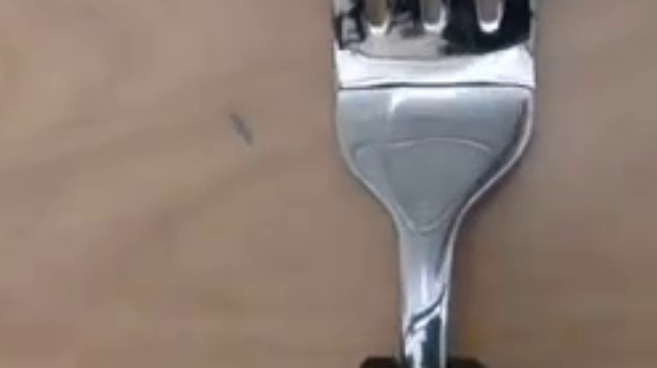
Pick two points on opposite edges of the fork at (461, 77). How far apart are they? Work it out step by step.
Actual size ≈ 2.3 cm
Endpoints: (338, 81), (534, 76)
Size in pixels = sqrt((534 - 338)^2 + (81 - 76)^2) = 196 px
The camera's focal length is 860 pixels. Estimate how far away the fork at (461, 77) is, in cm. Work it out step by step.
Depth = focal length * actual size / size in pixels = 860 * 2.3 / 196 = 10.1 cm
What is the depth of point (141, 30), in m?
0.12
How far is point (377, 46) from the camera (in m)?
0.10
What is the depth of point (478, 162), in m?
0.10
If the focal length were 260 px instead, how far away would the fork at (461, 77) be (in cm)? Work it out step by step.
Depth = focal length * actual size / size in pixels = 260 * 2.3 / 196 = 3.1 cm
